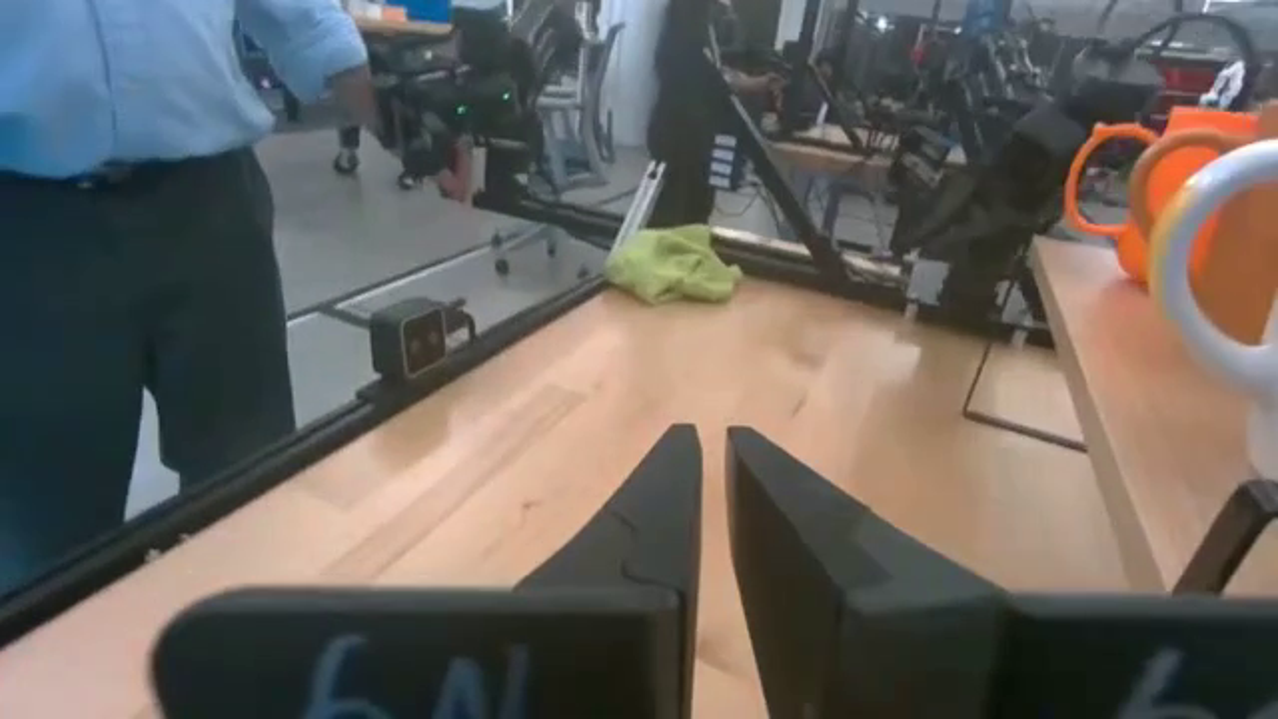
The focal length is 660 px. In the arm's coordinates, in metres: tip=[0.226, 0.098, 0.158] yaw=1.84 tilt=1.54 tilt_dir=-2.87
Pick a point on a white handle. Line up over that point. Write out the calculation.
White handle: at (1245, 168)
Where the gripper would land: below the image
Offset right in the image ≈ 0.132 m
Offset up in the image ≈ 0.071 m
Image right, in the arm's axes = (cos(yaw), sin(yaw)) = (cos(1.84), sin(1.84)) = (-0.266, 0.964)
Image up, in the arm's axes = (-sin(yaw), cos(yaw)) = (-0.964, -0.266)
Move = offset right × image right + offset up × image up = 0.132 × (-0.266, 0.964) + 0.071 × (-0.964, -0.266) = (-0.104, 0.108) m
Goal = tip + move = (0.226, 0.098) + (-0.104, 0.108) = (0.122, 0.206) m
Distance to move = √((-0.104)² + 0.108²) = 0.150 m
Already lined up (within 0.02 m)? 0.150 ≥ 0.02, so no
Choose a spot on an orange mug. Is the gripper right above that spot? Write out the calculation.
Orange mug: at (1209, 132)
Where the gripper would land: below the image
Offset right in the image ≈ 0.201 m
Offset up in the image ≈ 0.171 m
Image right, in the arm's axes = (cos(yaw), sin(yaw)) = (cos(1.84), sin(1.84)) = (-0.266, 0.964)
Image up, in the arm's axes = (-sin(yaw), cos(yaw)) = (-0.964, -0.266)
Move = offset right × image right + offset up × image up = 0.201 × (-0.266, 0.964) + 0.171 × (-0.964, -0.266) = (-0.218, 0.148) m
Goal = tip + move = (0.226, 0.098) + (-0.218, 0.148) = (0.008, 0.246) m
Distance to move = √((-0.218)² + 0.148²) = 0.263 m
Lined up (within 0.02 m)? 0.263 ≥ 0.02, so no
